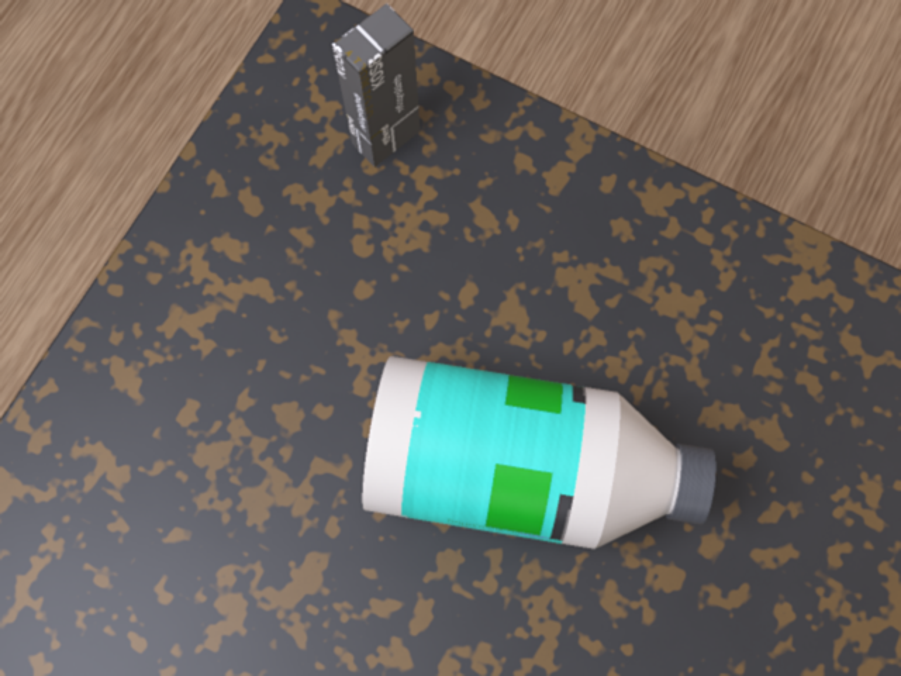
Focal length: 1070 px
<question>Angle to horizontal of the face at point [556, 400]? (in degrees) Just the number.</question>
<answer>38</answer>
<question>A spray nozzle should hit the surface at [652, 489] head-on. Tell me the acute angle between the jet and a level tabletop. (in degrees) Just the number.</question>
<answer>49</answer>
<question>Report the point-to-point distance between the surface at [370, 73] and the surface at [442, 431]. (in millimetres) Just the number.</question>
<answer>143</answer>
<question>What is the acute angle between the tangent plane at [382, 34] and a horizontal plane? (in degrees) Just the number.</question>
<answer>0</answer>
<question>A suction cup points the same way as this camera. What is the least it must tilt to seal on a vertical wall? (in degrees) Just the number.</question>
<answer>74</answer>
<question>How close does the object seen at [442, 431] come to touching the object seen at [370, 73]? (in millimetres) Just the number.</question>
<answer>100</answer>
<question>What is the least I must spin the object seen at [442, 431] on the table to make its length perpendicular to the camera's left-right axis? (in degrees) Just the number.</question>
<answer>80</answer>
